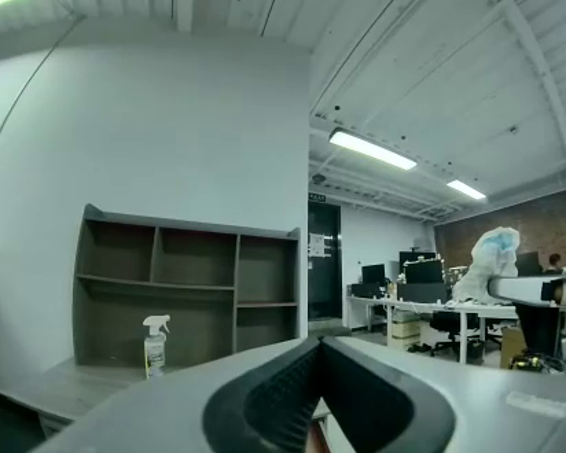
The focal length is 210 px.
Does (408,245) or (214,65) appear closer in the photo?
(214,65)

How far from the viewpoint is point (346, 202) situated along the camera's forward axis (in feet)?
13.731

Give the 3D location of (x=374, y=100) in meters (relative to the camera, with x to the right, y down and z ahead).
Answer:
(0.904, -1.319, 1.842)

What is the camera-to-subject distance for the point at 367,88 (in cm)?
171.4

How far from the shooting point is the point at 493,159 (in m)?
2.224

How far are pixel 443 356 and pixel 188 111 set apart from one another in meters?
3.455

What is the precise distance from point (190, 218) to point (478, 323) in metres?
3.097

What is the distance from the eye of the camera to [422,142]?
7.505ft

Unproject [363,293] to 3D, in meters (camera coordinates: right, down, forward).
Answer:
(1.322, 1.109, 3.159)

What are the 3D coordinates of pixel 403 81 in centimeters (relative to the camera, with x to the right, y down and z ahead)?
(108.1, -139.7, 154.5)

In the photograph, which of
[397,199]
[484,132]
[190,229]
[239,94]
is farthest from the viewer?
[397,199]

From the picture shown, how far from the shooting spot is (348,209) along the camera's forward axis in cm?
415.8

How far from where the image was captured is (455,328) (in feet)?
5.676

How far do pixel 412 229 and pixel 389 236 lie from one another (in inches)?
33.77

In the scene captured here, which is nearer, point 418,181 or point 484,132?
point 484,132

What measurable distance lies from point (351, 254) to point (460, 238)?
286.4 cm

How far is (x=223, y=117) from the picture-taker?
1.042 metres

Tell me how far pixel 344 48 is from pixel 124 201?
1858mm

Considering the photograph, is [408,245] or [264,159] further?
[408,245]

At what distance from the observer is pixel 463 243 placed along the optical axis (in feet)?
12.320

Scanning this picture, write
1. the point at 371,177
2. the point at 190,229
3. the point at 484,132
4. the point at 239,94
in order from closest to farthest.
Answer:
the point at 190,229 → the point at 239,94 → the point at 484,132 → the point at 371,177

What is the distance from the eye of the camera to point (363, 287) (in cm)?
316.4

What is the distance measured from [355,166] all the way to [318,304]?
8.061 feet
